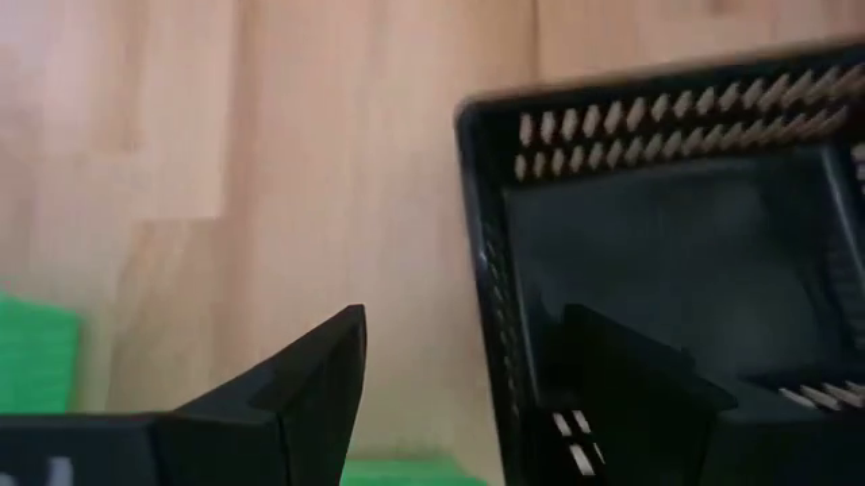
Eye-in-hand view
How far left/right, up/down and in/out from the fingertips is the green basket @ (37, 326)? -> 157 mm to the left; 29 mm down; 45 mm forward
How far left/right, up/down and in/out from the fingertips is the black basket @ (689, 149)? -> 87 mm to the right; 33 mm up; 68 mm forward
